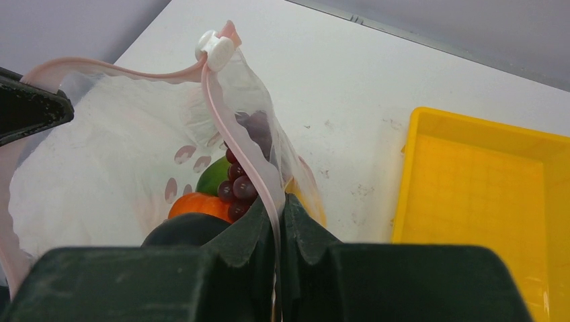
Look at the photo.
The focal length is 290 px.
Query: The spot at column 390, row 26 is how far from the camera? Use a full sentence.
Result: In this image, the depth of the spot at column 390, row 26 is roughly 62.7 cm.
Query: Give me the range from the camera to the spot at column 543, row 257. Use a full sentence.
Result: The camera sees the spot at column 543, row 257 at a depth of 42.4 cm.
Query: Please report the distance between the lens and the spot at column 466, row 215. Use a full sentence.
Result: From the lens, the spot at column 466, row 215 is about 45.6 cm away.
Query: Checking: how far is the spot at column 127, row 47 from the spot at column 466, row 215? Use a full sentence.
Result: In the real scene, the spot at column 127, row 47 and the spot at column 466, row 215 are separated by 76.9 cm, point to point.
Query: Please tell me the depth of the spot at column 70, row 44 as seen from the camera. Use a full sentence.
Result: The estimated depth of the spot at column 70, row 44 from the camera is 55.7 cm.
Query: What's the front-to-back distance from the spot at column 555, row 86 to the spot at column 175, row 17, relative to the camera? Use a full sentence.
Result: Compared with the spot at column 555, row 86, the spot at column 175, row 17 is farther from the lens by 12.7 cm.
